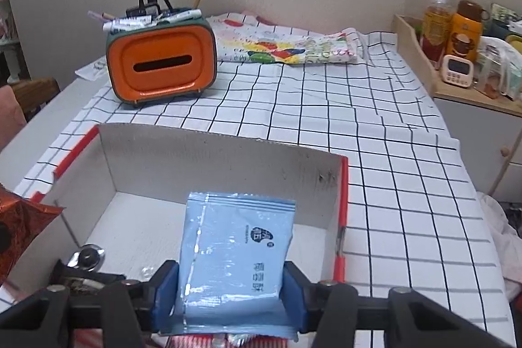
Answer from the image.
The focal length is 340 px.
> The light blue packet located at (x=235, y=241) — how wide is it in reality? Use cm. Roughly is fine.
I'd say 4 cm.
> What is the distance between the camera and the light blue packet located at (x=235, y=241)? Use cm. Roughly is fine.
It's roughly 15 cm from the lens.
